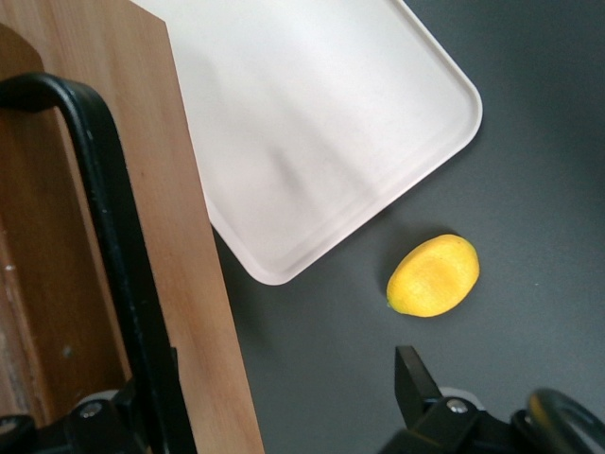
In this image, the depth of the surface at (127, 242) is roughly 10.9cm.
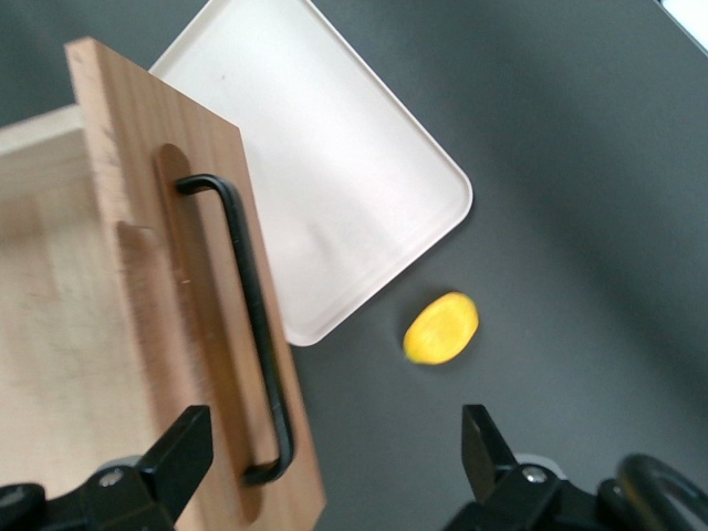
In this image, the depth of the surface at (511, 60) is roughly 42.8cm.
